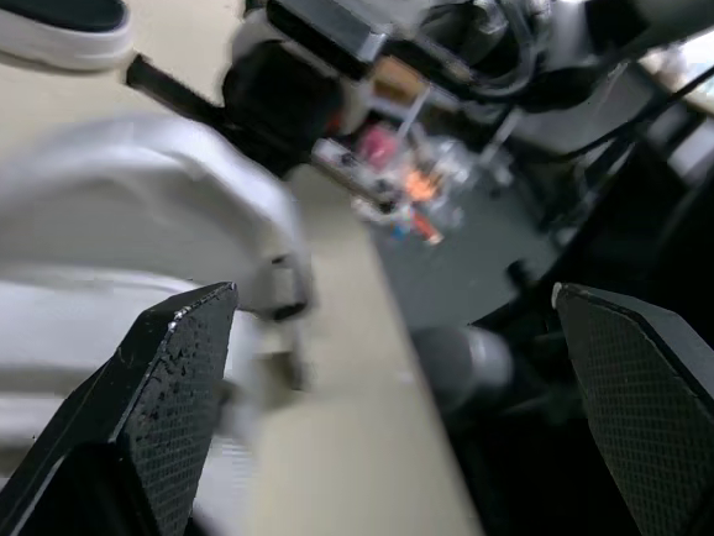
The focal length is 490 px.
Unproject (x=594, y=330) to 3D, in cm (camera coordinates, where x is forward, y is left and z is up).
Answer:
(8.9, -4.3, -1.1)

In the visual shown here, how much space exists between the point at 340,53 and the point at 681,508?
0.486 ft

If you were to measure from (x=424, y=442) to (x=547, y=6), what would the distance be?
0.989 feet

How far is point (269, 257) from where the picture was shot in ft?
0.580

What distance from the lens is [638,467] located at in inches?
2.93

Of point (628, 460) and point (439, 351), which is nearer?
point (628, 460)

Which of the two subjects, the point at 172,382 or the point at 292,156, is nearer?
the point at 172,382

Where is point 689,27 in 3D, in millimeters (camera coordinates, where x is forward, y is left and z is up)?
(282, -196, 141)

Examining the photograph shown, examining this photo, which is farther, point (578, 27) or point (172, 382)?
point (578, 27)

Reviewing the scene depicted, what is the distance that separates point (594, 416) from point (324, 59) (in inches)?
5.57

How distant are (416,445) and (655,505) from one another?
0.152m

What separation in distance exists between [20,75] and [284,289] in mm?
214

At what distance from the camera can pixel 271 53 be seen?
17.9 cm

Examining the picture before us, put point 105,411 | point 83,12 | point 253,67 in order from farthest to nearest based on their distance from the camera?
point 83,12 → point 253,67 → point 105,411

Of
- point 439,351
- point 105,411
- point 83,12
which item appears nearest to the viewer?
point 105,411

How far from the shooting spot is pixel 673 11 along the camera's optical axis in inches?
11.13

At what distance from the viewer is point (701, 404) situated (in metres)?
0.062

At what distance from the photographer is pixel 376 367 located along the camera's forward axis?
0.234 metres

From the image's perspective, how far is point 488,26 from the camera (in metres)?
0.293

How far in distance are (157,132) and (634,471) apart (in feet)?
0.470

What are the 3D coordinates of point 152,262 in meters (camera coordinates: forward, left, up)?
(0.156, 0.066, 0.002)

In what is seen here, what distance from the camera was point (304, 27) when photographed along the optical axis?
0.155 m

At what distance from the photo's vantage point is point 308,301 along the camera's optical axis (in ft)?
0.611
